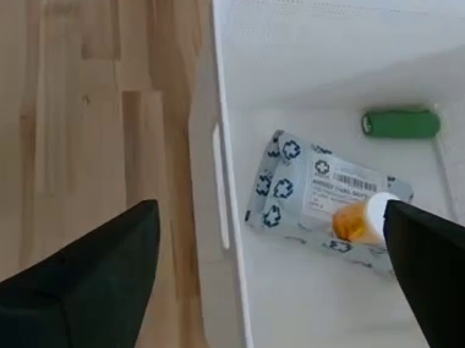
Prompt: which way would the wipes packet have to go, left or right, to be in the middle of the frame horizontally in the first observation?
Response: left

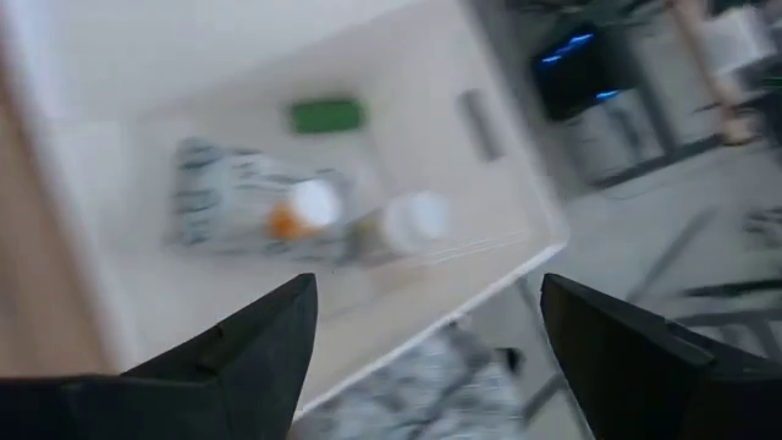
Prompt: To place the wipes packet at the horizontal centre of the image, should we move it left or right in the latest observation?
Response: right

